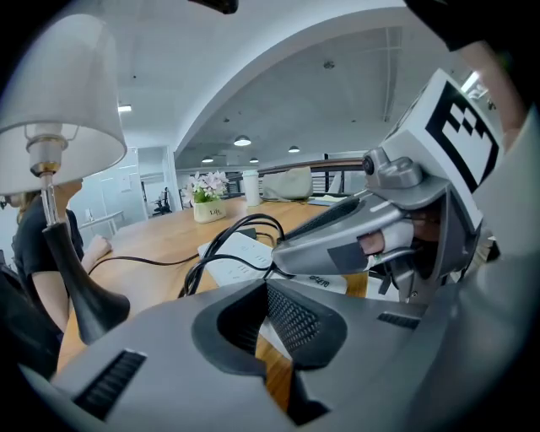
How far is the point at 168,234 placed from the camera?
37.0 centimetres

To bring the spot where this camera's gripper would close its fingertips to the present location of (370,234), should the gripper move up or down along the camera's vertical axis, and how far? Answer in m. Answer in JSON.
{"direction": "up", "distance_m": 0.043}

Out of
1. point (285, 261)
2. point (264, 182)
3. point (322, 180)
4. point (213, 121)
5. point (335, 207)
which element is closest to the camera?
point (285, 261)

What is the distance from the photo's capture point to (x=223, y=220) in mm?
462

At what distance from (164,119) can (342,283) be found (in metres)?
4.66

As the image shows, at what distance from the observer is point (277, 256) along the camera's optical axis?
105 millimetres

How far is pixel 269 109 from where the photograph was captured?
3.03 m

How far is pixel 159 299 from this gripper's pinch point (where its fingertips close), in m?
0.17

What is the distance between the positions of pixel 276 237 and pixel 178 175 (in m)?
6.58

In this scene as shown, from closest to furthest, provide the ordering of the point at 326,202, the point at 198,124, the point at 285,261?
the point at 285,261 < the point at 326,202 < the point at 198,124

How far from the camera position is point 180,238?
0.33 metres

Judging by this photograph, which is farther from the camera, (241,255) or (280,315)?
(241,255)

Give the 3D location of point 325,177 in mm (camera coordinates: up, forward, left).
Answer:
(1847, 5610, -2754)

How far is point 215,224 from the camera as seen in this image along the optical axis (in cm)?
42.2

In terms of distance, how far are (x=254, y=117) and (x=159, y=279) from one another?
182.31 inches

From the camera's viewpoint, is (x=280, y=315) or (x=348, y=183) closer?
(x=280, y=315)

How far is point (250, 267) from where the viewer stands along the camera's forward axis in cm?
15.1

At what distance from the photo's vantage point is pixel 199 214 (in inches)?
17.34

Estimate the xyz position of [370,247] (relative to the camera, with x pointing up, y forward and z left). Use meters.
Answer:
(-0.019, 0.062, -0.061)

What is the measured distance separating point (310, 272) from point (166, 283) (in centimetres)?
21.2

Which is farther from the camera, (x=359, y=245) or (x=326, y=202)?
(x=326, y=202)

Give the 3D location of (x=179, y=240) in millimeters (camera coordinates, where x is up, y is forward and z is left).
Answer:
(-69, 314, 248)

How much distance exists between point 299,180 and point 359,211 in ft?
2.04

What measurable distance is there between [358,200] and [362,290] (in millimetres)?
108

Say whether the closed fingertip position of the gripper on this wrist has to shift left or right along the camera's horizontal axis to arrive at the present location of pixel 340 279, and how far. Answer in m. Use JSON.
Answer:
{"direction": "right", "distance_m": 0.069}

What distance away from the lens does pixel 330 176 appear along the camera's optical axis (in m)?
5.46

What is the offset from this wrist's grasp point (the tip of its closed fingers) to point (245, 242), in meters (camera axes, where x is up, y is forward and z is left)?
(0.008, 0.106, 0.047)
